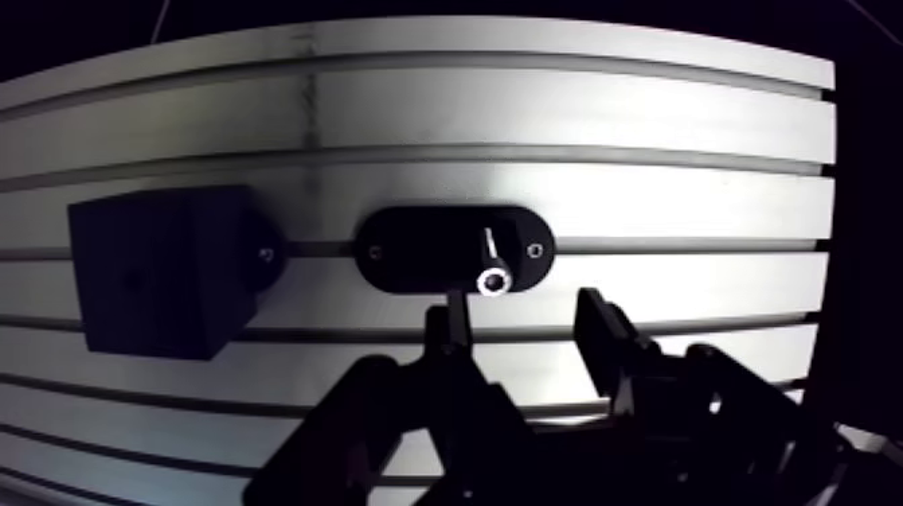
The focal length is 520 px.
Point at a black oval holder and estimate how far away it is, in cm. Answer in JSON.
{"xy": [402, 252], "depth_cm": 26.4}
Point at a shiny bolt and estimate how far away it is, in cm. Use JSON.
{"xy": [493, 265], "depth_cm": 22.3}
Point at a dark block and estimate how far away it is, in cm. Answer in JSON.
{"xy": [159, 272], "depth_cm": 20.8}
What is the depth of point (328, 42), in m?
0.253
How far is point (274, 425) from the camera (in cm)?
29.9
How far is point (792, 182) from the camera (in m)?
0.263
